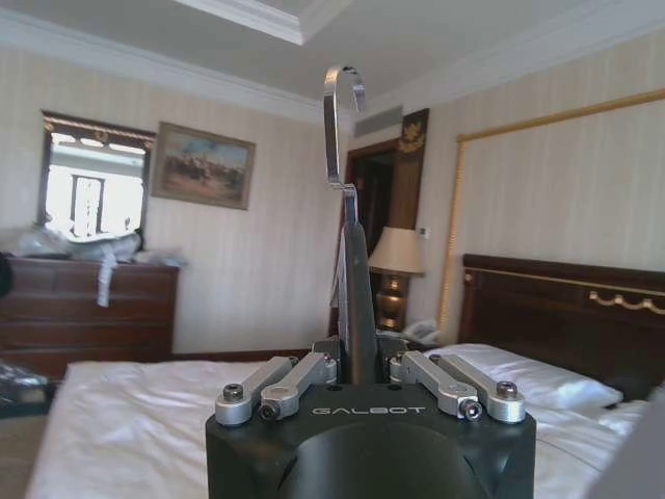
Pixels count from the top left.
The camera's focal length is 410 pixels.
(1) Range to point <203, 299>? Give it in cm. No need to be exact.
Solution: 361 cm.
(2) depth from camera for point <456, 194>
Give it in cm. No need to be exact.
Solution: 281 cm.
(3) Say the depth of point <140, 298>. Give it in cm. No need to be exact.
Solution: 291 cm.
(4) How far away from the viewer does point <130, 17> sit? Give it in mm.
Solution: 2675 mm.
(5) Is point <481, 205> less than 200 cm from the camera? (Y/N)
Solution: N.
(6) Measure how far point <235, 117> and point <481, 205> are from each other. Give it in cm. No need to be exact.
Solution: 227 cm.
